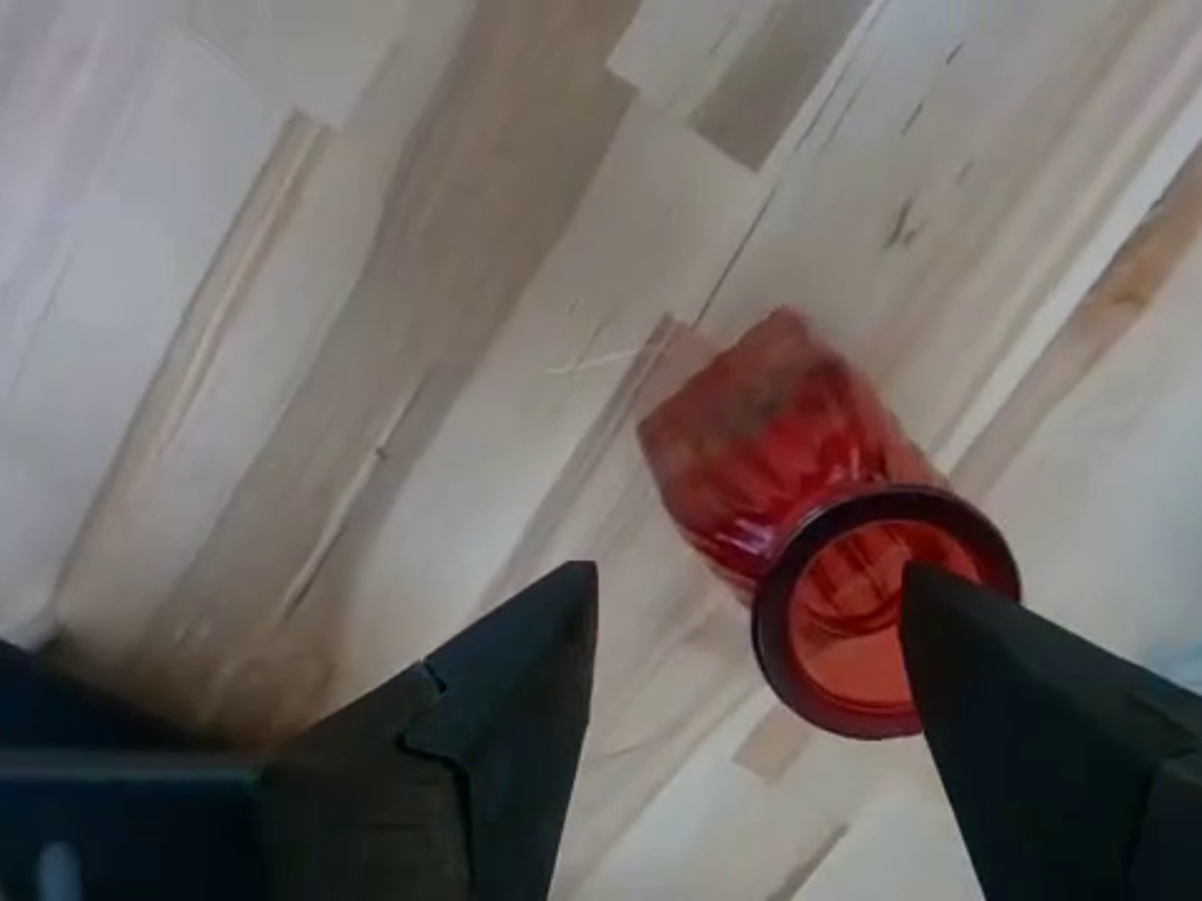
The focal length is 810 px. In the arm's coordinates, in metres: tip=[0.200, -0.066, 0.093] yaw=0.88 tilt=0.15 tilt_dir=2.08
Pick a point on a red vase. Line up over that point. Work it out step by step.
Red vase: at (795, 511)
Spot straight below the gripper: (755, 584)
Gap right in the picture ≈ 0.008 m
Gap up in the picture ≈ 0.006 m
Picture right, in the arm's axes = (cos(yaw), sin(yaw)) = (cos(0.88), sin(0.88)) = (0.637, 0.771)
Picture up, in the arm's axes = (-sin(yaw), cos(yaw)) = (-0.771, 0.637)
Move = gap right × picture right + gap up × picture up = 0.008 × (0.637, 0.771) + 0.006 × (-0.771, 0.637) = (0.000, 0.010) m
New position = tip + move = (0.200, -0.066) + (0.000, 0.010) = (0.200, -0.056) m
Length of the move = √(0.000² + 0.010²) = 0.010 m
Lined up to begin with (within 0.02 m)? 0.010 < 0.02, so yes
